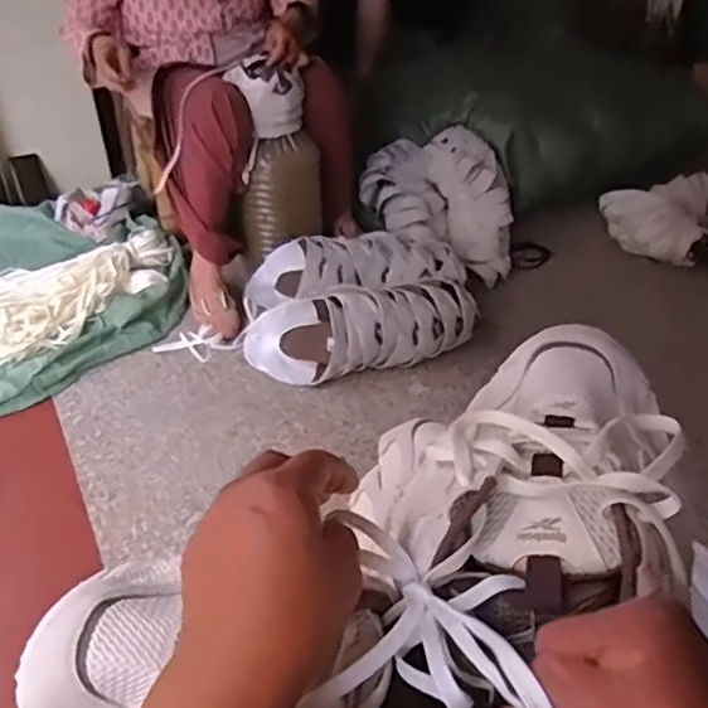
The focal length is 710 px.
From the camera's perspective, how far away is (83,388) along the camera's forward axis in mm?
1340

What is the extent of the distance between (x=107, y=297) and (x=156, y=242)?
0.188 metres

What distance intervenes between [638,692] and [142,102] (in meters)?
1.572

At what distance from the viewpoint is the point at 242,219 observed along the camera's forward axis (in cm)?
154.8

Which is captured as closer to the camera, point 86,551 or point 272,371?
point 86,551

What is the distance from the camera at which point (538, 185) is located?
171.9cm

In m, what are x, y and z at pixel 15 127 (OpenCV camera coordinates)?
(-0.886, -0.593, 1.854)

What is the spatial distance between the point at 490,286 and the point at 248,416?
65.8cm

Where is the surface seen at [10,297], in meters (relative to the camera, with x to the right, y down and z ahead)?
(-0.701, -0.114, 1.444)

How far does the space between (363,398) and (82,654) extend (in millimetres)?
1009

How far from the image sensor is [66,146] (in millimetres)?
1932

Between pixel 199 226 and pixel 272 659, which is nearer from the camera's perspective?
pixel 272 659

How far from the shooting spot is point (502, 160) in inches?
67.61

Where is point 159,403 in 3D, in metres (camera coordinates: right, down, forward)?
(-0.364, 0.093, 1.321)

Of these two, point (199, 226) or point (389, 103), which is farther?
point (389, 103)

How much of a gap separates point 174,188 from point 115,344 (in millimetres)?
347

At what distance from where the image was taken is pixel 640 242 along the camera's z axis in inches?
64.46

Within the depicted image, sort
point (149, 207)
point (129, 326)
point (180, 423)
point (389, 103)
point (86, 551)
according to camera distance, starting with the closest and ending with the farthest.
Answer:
point (86, 551)
point (180, 423)
point (129, 326)
point (149, 207)
point (389, 103)

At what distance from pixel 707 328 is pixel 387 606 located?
1.386 meters

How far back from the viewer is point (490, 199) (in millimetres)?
1628

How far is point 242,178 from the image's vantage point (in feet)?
4.855

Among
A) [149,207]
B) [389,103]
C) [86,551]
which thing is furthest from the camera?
[389,103]

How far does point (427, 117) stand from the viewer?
1918mm
